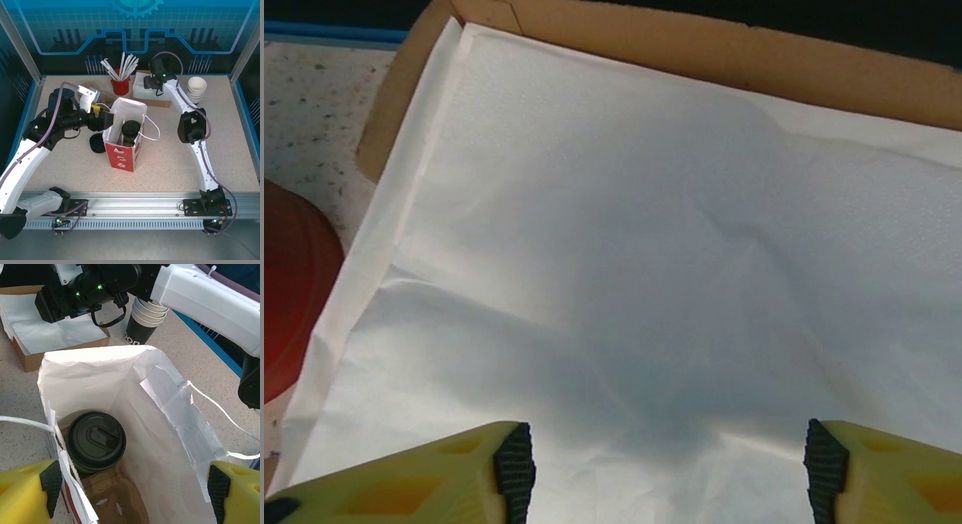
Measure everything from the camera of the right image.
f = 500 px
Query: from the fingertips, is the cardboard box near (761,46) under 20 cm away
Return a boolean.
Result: true
